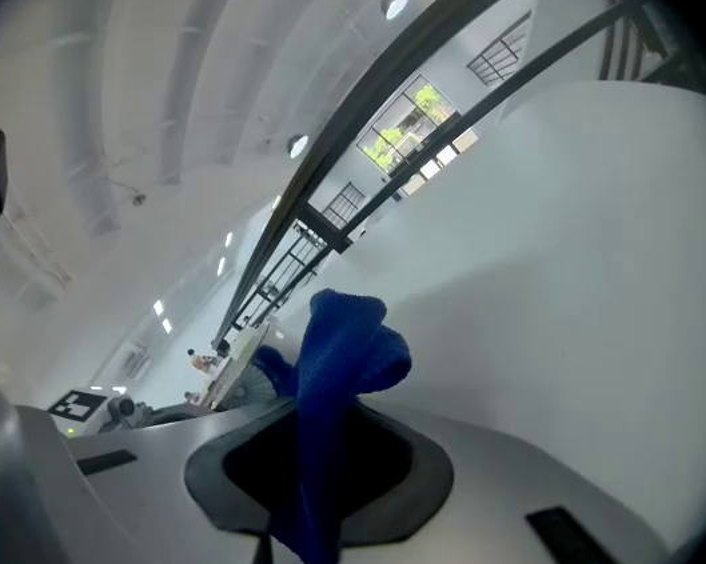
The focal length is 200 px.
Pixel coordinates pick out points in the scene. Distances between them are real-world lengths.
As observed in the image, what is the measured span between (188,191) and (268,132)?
7.982ft

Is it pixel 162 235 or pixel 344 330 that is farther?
pixel 162 235

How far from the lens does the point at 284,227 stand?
77.2cm

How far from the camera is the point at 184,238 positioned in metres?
3.202

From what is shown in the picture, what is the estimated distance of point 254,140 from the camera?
389.2cm

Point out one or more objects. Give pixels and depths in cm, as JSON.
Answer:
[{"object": "cloth", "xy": [334, 363], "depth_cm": 8.8}]

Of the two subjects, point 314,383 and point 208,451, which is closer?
point 208,451

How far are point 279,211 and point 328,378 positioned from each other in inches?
29.84

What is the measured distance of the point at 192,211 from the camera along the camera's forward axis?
10.485ft

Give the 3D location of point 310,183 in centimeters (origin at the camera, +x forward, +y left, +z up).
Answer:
(62.6, 13.3, 32.8)

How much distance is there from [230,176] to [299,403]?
16.961 ft

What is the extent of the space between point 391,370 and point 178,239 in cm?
460.1

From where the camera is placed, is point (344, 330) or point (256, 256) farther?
point (256, 256)

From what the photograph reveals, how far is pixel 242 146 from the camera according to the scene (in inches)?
146.51

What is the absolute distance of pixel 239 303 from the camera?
133.3cm

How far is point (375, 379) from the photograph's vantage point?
9.5cm

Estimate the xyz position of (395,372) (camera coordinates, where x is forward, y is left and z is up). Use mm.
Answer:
(101, -24, -47)

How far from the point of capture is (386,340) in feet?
0.332
